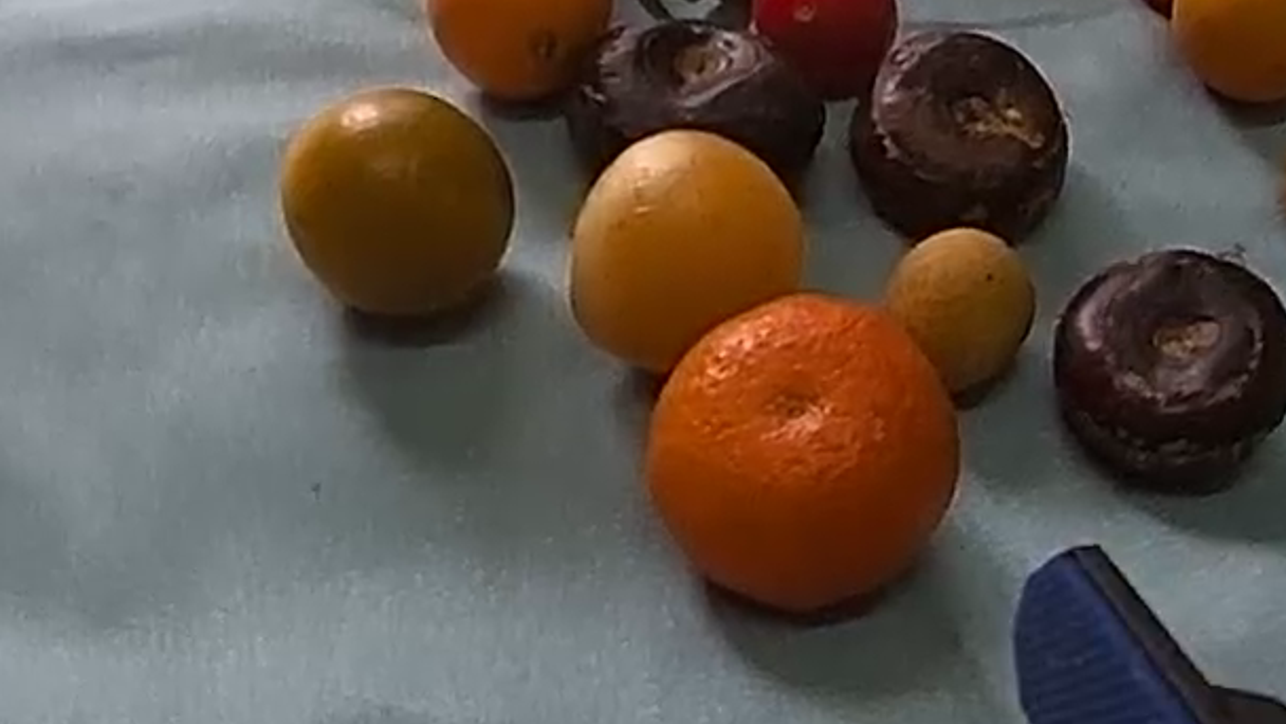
Q1. If this photo were mirrored side-to-side, on which side of centre would the dark fruit seen at (1172, 356) be: left or right?
A1. Left

Q2. Which border of the image, left or right, is nearer to the dark fruit seen at (1172, 356)?
A2. Right

